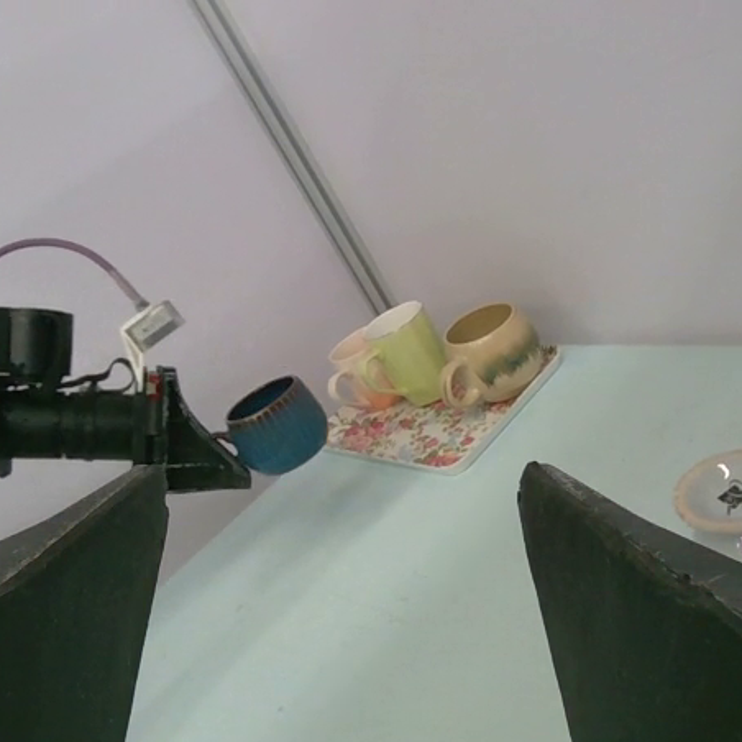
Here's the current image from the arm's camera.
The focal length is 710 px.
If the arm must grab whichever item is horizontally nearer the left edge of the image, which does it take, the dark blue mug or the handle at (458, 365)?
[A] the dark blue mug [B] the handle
A
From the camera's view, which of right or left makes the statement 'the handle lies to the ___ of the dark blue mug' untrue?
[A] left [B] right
A
